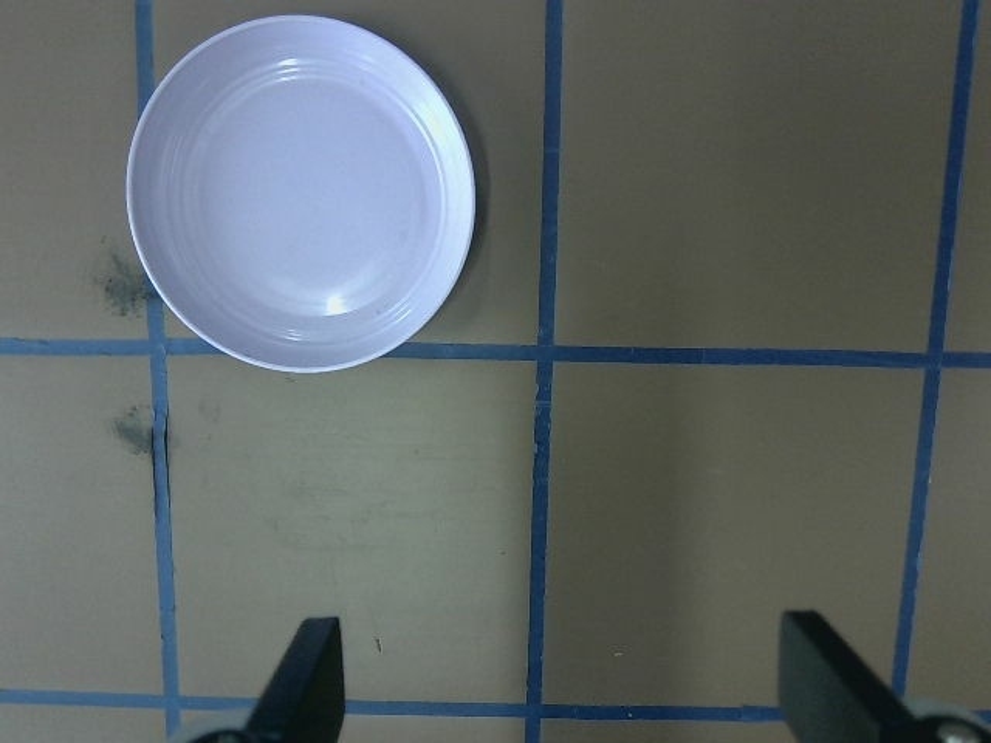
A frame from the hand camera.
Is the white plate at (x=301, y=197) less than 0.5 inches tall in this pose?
No.
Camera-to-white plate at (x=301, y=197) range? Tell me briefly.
Somewhere near 16.8 inches.
